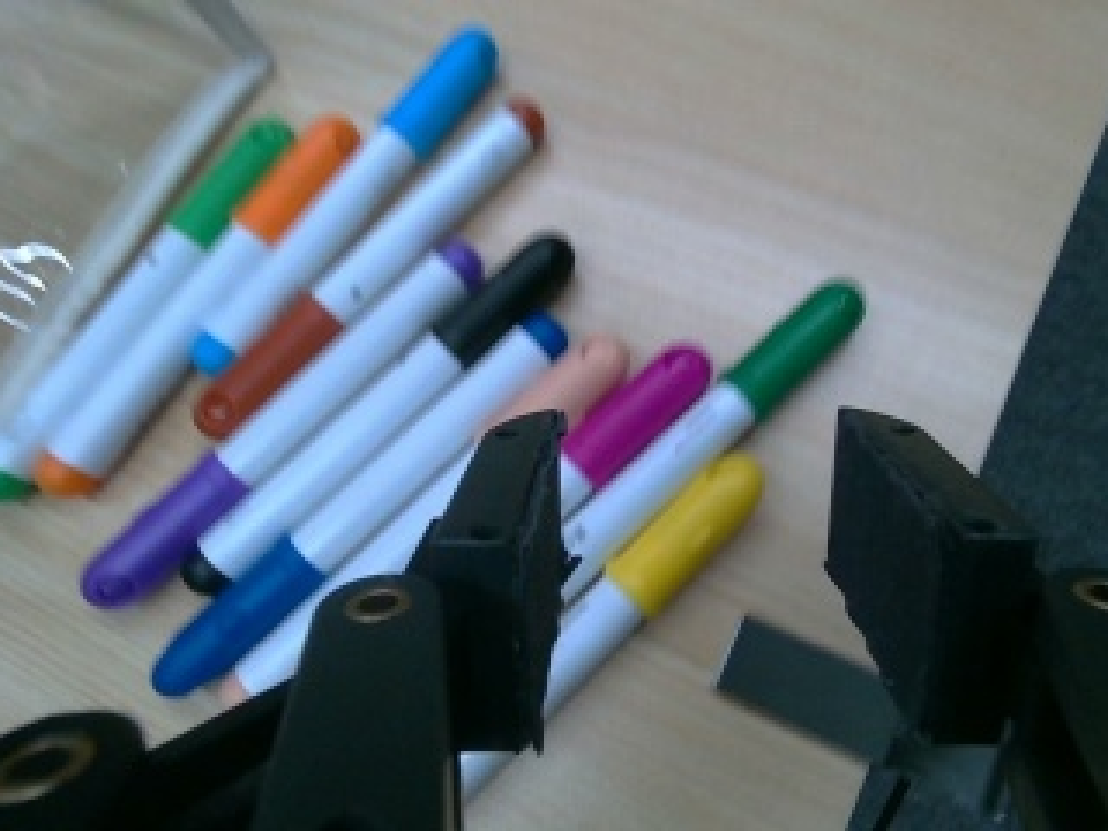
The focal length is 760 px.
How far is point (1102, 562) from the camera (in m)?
0.827
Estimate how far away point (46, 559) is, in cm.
20.8
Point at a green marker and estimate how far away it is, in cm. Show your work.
Pixel: (777, 365)
Opposite edges: (575, 555), (858, 289)
Apparent size = sqrt((858 - 575)**2 + (555 - 289)**2) = 388 px
Actual size ~ 10.6 cm
Distance from the camera = focal length * actual size / apparent size = 760 * 10.6 / 388 = 20.8 cm
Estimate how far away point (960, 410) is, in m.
0.211
